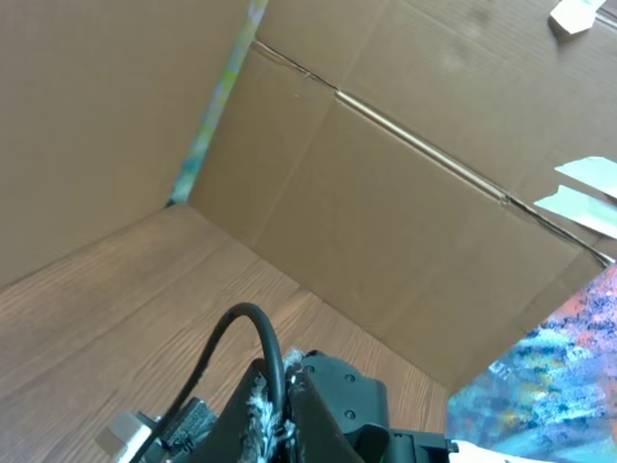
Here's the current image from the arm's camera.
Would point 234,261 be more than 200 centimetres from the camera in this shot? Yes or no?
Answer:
no
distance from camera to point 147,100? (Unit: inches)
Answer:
28.2 inches
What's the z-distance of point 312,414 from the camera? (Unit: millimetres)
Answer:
67 millimetres
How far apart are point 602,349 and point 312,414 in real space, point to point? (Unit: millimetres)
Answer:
1022 millimetres
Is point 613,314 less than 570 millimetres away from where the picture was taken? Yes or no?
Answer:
no
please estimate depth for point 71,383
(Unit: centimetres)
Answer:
59.0 centimetres
